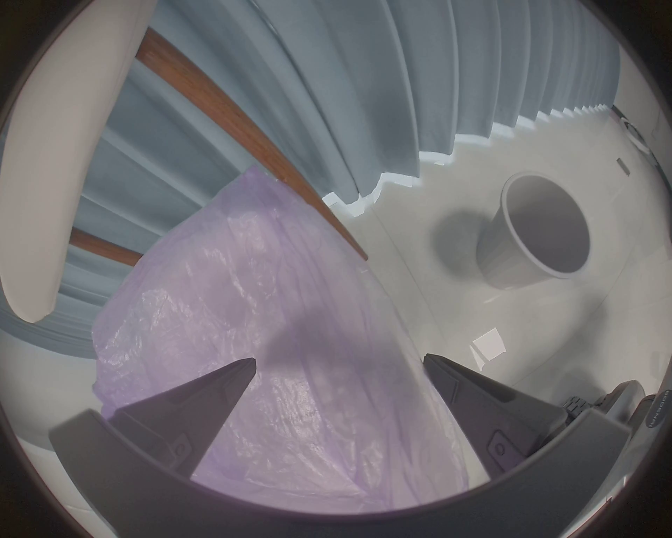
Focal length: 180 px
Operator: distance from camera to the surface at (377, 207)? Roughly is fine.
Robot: 0.61 metres
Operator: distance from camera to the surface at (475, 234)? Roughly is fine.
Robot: 0.46 metres
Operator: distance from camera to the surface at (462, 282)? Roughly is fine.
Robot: 0.45 metres
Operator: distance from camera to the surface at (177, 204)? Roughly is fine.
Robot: 0.38 metres
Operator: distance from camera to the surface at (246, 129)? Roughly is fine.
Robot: 0.14 metres
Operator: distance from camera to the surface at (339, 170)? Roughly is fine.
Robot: 0.46 metres
